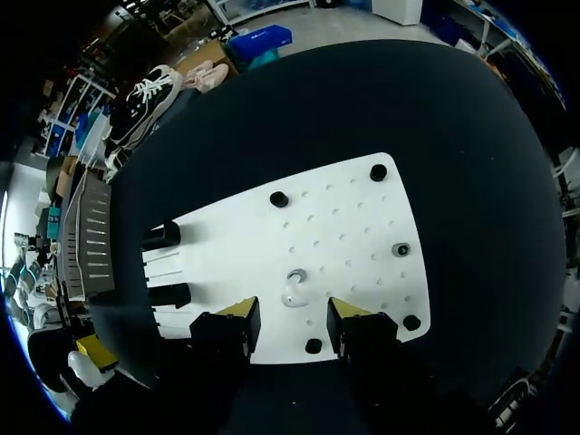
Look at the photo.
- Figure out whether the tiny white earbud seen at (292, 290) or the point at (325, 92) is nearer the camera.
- Going with the tiny white earbud seen at (292, 290).
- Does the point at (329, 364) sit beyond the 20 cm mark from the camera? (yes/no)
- No.
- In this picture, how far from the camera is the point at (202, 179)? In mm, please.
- Looks like 187 mm.
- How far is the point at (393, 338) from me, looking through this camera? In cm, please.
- It's about 6.5 cm away.
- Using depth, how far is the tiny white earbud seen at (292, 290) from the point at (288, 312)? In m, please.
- 0.019 m
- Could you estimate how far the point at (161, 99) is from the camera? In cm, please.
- Looks like 36.9 cm.
